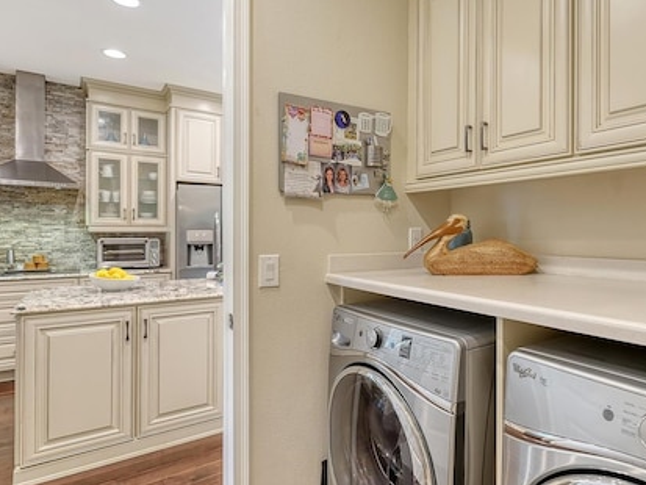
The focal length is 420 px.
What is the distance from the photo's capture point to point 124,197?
4.52 m

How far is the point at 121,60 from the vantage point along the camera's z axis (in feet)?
12.5

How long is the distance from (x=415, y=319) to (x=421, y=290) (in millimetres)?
145

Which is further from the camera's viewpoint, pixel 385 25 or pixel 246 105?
pixel 385 25

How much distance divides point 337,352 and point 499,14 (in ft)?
4.38

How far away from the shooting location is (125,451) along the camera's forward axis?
2502 millimetres

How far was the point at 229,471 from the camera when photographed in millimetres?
1546

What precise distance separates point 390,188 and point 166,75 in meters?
3.23

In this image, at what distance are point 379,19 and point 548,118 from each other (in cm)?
89

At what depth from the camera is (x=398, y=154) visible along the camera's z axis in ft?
5.98

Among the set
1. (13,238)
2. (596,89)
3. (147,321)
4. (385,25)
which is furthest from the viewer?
(13,238)

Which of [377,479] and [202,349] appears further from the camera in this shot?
[202,349]

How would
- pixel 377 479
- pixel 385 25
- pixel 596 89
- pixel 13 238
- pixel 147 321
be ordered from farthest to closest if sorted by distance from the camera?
pixel 13 238, pixel 147 321, pixel 385 25, pixel 377 479, pixel 596 89

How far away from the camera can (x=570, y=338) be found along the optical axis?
3.20 feet

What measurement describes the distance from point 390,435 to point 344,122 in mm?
1166

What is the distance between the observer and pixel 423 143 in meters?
1.74

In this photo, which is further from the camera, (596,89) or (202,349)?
(202,349)

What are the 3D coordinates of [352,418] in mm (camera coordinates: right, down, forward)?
(114, 626, 1487)

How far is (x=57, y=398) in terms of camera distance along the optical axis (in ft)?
7.66

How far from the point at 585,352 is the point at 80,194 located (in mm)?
4951

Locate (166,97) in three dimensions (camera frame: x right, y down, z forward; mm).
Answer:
(-1584, -1507, 4624)

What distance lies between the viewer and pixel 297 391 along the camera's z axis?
63.7 inches

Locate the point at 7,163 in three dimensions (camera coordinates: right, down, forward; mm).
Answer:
(-2821, -720, 4254)
